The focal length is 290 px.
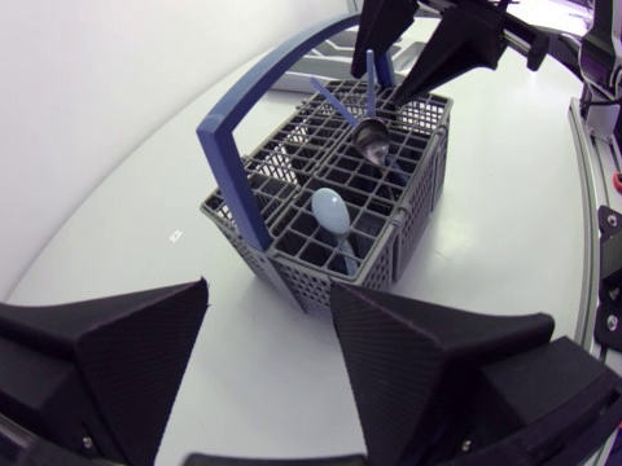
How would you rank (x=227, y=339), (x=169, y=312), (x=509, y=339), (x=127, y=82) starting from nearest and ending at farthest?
(x=509, y=339), (x=169, y=312), (x=227, y=339), (x=127, y=82)

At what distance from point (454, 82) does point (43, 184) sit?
0.905 metres

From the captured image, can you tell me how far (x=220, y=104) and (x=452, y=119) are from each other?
40.4 cm

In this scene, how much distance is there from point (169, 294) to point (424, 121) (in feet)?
0.791

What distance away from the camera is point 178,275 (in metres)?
0.347

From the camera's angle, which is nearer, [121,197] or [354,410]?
[354,410]

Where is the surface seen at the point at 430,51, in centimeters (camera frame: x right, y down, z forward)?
(7.5, -10.5, 14.0)

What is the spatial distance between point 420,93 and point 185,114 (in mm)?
662

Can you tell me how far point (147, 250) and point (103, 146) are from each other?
1.238 feet

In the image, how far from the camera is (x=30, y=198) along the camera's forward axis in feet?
1.404

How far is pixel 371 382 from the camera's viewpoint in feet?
0.246

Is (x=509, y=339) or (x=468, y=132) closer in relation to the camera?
(x=509, y=339)

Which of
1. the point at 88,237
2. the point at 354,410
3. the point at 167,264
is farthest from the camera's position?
the point at 88,237

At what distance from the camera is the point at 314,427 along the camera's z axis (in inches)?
8.42

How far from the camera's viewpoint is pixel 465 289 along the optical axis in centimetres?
25.7

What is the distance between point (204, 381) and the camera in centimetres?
25.7

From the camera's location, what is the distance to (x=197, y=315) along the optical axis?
0.095 meters

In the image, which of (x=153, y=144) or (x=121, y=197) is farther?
(x=153, y=144)

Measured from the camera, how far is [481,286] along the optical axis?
0.253m

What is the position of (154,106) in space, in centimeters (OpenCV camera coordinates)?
(-39.8, -32.4, 62.9)

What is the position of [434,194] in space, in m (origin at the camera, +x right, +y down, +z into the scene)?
(0.132, -0.038, 0.291)

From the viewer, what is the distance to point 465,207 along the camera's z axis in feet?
1.016

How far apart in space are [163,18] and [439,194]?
75.4cm
